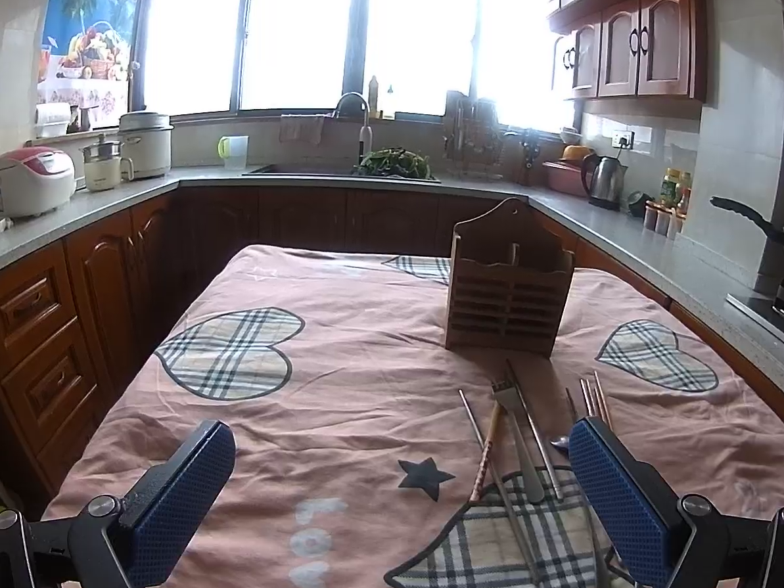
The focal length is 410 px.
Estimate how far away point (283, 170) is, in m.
1.789
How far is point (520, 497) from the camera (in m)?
0.288
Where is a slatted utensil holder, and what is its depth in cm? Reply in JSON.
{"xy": [511, 271], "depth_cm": 45.6}
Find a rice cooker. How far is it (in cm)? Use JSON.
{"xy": [142, 131], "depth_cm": 135.8}
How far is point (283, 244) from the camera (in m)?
1.560
